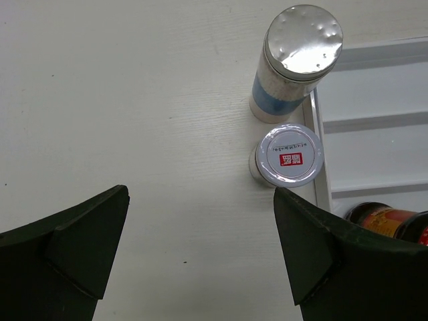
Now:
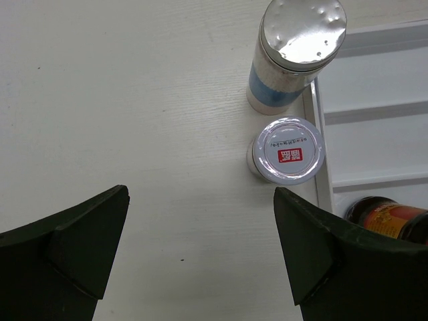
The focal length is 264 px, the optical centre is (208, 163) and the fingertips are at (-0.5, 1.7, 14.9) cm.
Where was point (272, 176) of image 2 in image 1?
[274, 179]
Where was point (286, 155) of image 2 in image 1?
[287, 159]
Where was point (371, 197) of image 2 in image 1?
[368, 203]
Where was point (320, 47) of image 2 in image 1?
[319, 60]
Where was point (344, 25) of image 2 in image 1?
[340, 40]
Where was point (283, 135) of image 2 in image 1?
[284, 140]
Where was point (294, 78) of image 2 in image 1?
[295, 87]
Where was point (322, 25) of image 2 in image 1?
[320, 39]
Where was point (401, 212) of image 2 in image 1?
[396, 215]
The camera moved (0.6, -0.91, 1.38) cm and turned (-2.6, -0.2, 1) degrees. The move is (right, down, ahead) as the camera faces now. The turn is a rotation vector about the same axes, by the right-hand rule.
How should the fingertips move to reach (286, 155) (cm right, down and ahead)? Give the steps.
Match in image 1: (287, 159)
Lens distortion: small
Without the rotation = (287, 159) rotated by (2.6, 0.2, -1) degrees = (288, 146)
Shift in y = 146 - 155 = -9 px, too small to triangulate
Depth by eye ≈ 22.8 cm
Right of the camera = (x - centre x) · depth / focal length = (286 - 208) · 22.8 / 264 = 6.7 cm
Down from the camera = (y - centre y) · depth / focal length = (155 - 163) · 22.8 / 264 = -0.7 cm
From the fingertips = (right, down, depth) - fingertips = (6.7, -0.7, 22.8) - (-0.5, 1.7, 14.9) = (7.2, -2.4, 7.9) cm
If I closed now, would that point be between the fingertips? no
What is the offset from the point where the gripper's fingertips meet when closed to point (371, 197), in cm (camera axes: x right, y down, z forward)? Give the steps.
Match in image 1: (368, 203)
Lens distortion: small
Without the rotation = (368, 203) rotated by (2.6, 0.2, -1) degrees = (369, 188)
Shift in y = 188 - 197 = -9 px, too small to triangulate
Depth by eye ≈ 29.1 cm
Right of the camera ≈ 18.2 cm
Down from the camera ≈ 3.9 cm
From the fingertips = (right, down, depth) - fingertips = (18.2, 3.9, 29.1) - (-0.5, 1.7, 14.9) = (18.7, 2.2, 14.2) cm
If I closed now, would that point be between the fingertips? no
